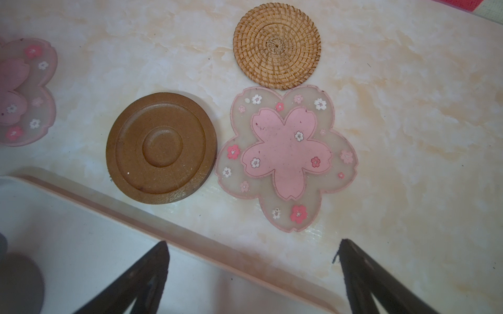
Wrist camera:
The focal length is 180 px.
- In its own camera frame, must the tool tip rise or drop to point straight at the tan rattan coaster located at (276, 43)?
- up
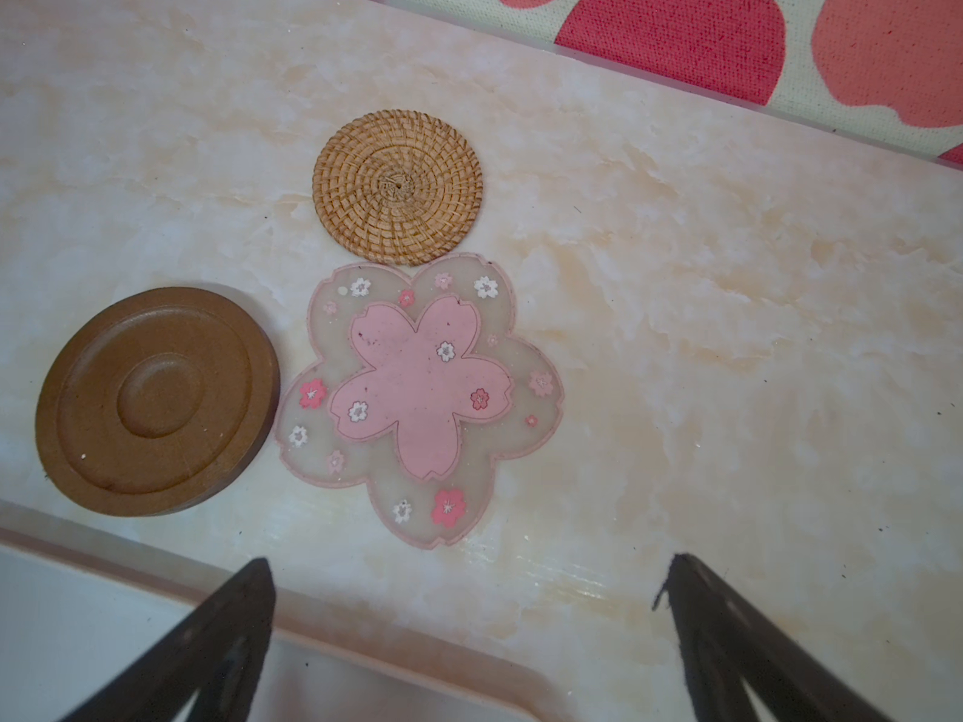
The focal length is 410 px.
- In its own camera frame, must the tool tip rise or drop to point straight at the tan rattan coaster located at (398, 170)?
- up
